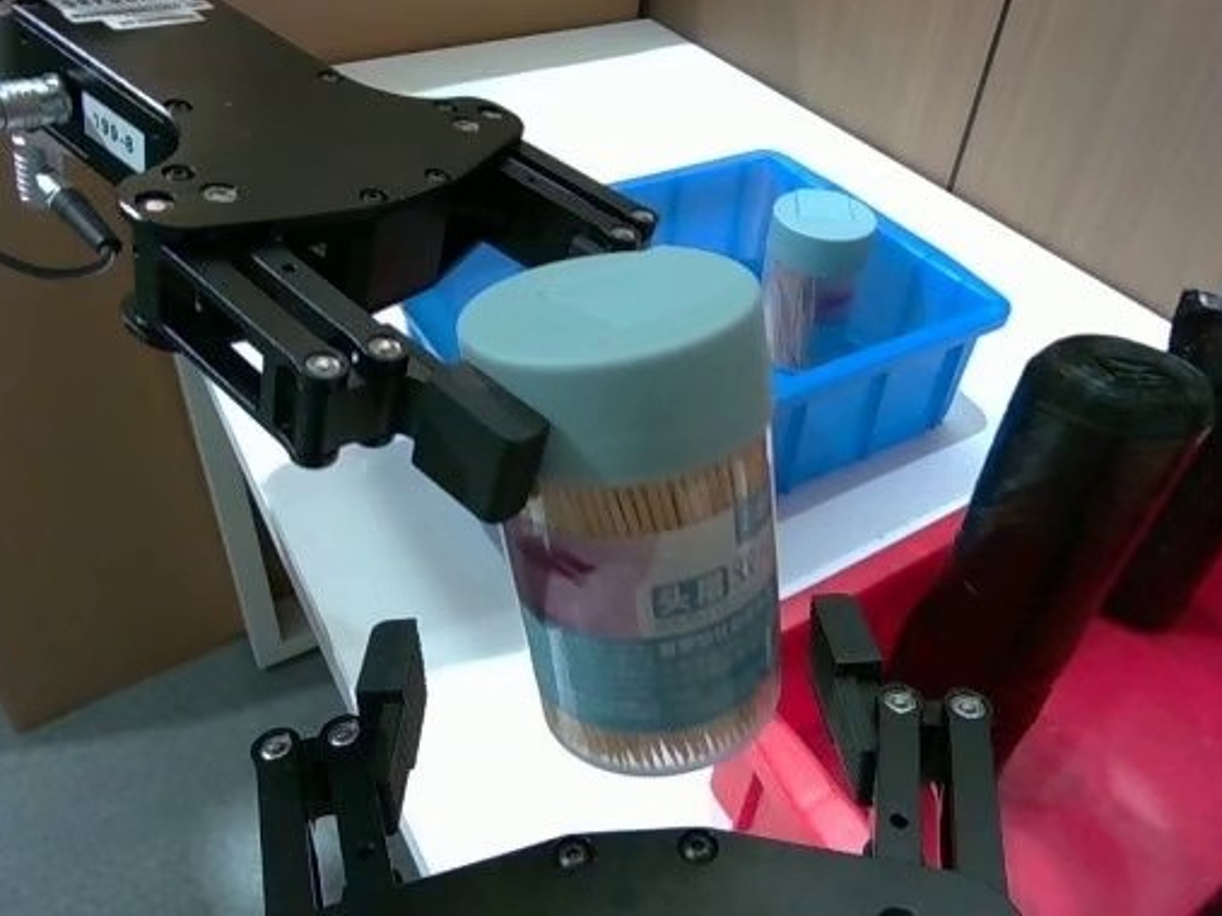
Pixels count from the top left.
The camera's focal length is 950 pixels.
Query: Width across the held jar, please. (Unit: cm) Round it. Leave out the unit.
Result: 4
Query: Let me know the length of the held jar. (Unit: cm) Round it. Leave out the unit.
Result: 9
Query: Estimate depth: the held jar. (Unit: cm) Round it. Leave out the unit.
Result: 14
